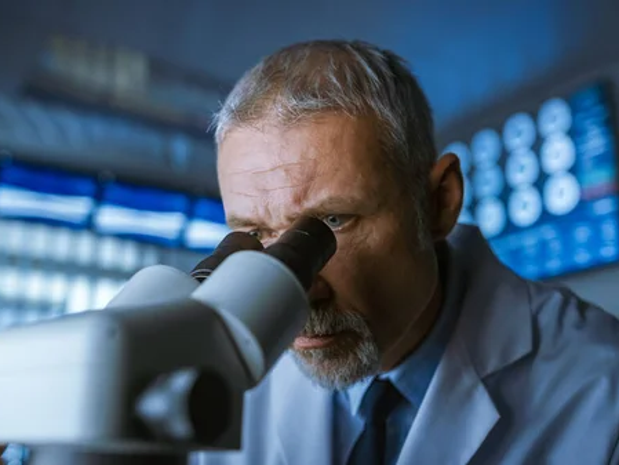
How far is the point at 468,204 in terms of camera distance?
388cm

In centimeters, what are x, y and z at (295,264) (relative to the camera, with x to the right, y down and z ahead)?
(-1, 3, 57)

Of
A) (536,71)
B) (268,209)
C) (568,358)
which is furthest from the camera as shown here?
(536,71)

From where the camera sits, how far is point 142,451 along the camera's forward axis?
0.41 m

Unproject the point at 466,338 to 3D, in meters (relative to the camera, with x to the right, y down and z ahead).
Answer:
(0.29, 0.20, 1.25)

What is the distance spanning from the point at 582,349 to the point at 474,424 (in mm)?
250

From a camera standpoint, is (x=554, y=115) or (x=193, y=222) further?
(x=193, y=222)

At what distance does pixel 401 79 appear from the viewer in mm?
1202

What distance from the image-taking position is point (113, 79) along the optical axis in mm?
3329

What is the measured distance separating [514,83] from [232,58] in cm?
149

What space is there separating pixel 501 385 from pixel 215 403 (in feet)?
3.00

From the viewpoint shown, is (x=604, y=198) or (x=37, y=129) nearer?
(x=604, y=198)

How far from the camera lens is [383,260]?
40.9 inches

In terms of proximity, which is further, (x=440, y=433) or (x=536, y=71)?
(x=536, y=71)

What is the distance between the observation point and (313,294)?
950mm

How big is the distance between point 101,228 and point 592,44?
9.18 feet

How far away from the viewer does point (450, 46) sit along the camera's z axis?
3.14m

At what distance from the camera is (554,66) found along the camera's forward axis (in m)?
3.40

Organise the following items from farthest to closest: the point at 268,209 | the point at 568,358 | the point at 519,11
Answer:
the point at 519,11
the point at 568,358
the point at 268,209

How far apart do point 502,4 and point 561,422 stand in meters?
2.12

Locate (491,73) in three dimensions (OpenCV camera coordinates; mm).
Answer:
(926, -807, 3462)

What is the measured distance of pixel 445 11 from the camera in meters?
2.84

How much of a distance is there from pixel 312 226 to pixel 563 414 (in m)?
0.72
